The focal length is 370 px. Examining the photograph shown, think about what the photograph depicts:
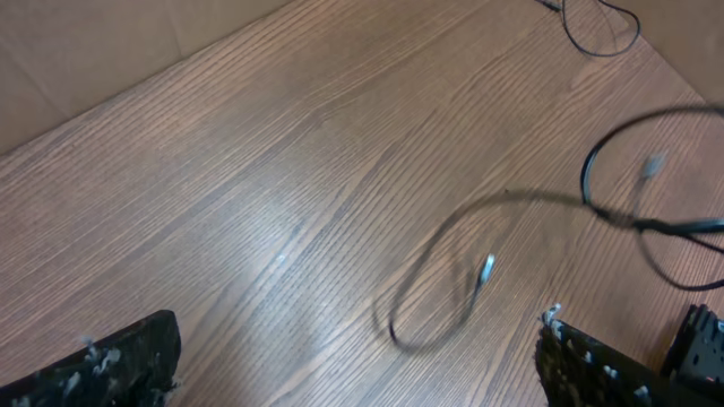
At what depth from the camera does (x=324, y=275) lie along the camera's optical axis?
0.43 m

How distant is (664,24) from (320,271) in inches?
31.54

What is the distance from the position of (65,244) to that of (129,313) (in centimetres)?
9.8

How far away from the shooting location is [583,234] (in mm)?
547

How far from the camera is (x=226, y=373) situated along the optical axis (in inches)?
14.85

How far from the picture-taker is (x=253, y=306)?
0.40 meters

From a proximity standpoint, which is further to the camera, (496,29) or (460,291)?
(496,29)

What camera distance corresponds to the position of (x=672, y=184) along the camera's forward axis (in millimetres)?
629

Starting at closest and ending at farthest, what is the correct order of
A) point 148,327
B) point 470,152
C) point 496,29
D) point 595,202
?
point 148,327 → point 470,152 → point 595,202 → point 496,29

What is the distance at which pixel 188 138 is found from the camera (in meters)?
0.44

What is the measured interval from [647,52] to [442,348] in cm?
72.2

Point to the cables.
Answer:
(488,269)

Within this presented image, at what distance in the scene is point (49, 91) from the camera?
36.5 centimetres

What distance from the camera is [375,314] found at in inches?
17.08

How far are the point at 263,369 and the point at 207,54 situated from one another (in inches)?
15.40

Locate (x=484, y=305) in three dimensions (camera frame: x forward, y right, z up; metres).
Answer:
(0.473, 0.157, -0.131)

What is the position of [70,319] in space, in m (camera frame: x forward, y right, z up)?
(0.356, -0.286, -0.113)

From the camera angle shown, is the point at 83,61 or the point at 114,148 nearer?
the point at 83,61
